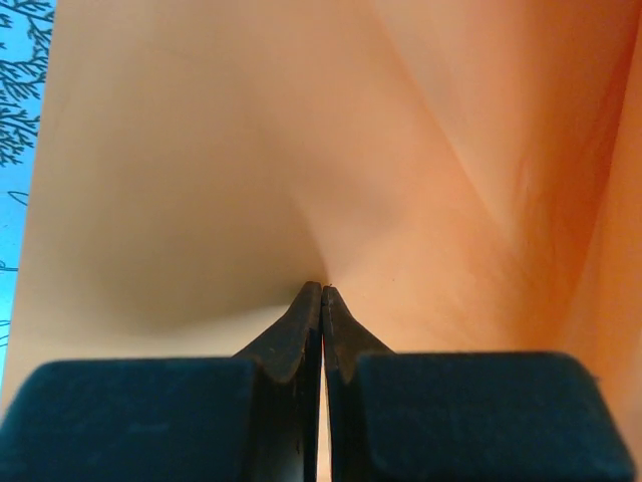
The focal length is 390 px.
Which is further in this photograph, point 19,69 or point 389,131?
point 389,131

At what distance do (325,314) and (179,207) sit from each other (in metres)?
0.053

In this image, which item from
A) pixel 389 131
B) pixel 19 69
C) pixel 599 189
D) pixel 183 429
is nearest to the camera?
pixel 183 429

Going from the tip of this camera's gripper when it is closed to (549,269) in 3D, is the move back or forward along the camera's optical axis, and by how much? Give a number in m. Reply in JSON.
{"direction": "forward", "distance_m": 0.049}

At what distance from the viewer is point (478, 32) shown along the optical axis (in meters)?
0.135

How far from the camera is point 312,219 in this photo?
5.44 inches

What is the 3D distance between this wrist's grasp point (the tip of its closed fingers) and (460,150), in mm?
77

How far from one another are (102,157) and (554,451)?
10.6cm

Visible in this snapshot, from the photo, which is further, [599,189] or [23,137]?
[599,189]

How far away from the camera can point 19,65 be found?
8.2 cm

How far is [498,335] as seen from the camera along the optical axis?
204 mm

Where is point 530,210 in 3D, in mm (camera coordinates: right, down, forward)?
(98, -14, 179)

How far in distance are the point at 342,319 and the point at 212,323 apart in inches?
2.21

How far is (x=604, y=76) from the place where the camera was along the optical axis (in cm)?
16.1

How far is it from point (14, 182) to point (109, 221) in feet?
0.075

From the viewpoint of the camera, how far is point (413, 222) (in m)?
0.157

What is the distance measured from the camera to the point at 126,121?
0.320 feet

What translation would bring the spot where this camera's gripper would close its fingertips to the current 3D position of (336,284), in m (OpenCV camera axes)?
(0.006, -0.002, 0.005)

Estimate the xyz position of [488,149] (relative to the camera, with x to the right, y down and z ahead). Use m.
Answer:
(0.068, -0.037, 0.157)

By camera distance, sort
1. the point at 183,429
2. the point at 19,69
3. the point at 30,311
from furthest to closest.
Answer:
the point at 30,311, the point at 19,69, the point at 183,429

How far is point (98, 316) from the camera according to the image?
0.381 feet

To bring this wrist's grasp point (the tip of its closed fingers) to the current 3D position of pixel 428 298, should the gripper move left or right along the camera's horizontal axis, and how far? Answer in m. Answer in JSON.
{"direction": "right", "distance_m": 0.049}

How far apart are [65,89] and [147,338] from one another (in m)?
0.077

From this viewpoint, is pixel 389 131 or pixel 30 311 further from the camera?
pixel 389 131

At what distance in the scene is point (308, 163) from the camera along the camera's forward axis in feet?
0.421

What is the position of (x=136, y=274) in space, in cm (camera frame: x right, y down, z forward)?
(-5.4, 1.0, 11.7)

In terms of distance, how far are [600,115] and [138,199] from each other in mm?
187
